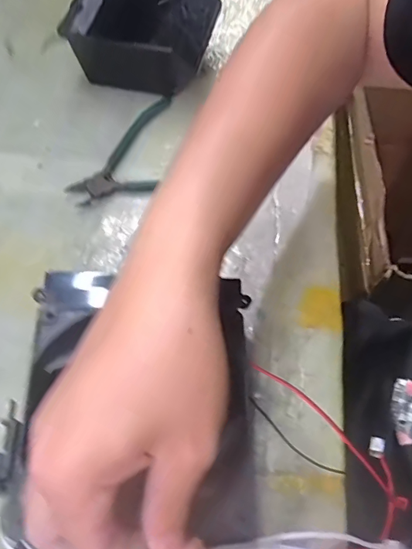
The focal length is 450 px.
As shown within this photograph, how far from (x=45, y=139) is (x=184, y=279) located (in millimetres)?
337

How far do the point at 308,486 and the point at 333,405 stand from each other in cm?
6.0

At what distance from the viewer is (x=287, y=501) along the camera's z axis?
0.294m

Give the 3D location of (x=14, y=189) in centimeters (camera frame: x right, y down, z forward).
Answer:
(-17.5, -7.7, 40.9)

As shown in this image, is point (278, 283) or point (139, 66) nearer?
point (278, 283)

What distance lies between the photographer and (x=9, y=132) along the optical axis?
0.444 metres

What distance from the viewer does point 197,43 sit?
1.424 feet

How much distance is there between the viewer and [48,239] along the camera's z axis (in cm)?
38.2

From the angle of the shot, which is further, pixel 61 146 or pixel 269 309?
pixel 61 146

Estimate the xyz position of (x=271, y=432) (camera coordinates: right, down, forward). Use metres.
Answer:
(0.046, 0.110, 0.311)

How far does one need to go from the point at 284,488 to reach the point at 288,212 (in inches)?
8.89

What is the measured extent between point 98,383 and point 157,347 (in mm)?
25

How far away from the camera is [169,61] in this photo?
1.371 ft

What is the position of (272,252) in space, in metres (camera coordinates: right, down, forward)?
(0.056, -0.018, 0.386)

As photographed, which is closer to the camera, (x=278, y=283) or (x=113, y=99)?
(x=278, y=283)

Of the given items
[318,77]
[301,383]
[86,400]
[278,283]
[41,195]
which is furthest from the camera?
[41,195]

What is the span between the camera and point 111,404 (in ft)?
0.517

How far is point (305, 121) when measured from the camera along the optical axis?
8.87 inches

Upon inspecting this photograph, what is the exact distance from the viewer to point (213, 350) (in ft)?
0.562

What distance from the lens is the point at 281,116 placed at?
212 millimetres

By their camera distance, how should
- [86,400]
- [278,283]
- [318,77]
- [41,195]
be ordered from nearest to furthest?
1. [86,400]
2. [318,77]
3. [278,283]
4. [41,195]

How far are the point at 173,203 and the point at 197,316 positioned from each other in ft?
0.171

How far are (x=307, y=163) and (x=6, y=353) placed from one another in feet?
1.020
